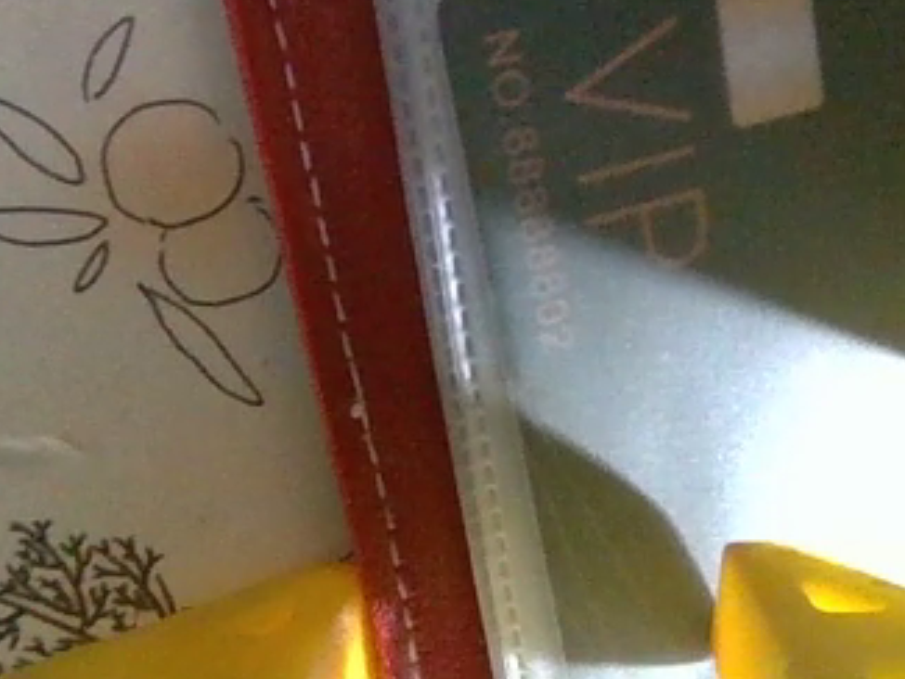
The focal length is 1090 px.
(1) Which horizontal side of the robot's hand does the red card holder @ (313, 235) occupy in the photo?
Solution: left
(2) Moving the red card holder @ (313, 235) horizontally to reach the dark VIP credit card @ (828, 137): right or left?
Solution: right
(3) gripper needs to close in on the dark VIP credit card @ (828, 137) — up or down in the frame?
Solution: up
